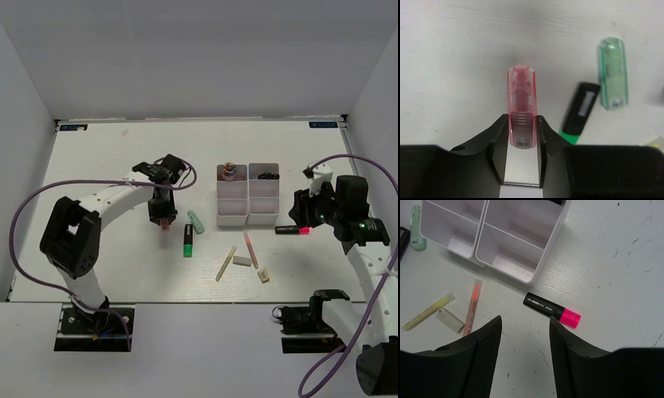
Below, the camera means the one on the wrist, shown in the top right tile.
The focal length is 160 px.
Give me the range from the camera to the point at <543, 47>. 16 centimeters
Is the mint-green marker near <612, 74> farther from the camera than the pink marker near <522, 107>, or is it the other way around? The mint-green marker
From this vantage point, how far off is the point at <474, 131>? 23 centimeters
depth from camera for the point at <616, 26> 15 centimeters
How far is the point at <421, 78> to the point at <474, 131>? 10 centimeters
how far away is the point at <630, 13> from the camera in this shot 14 centimeters
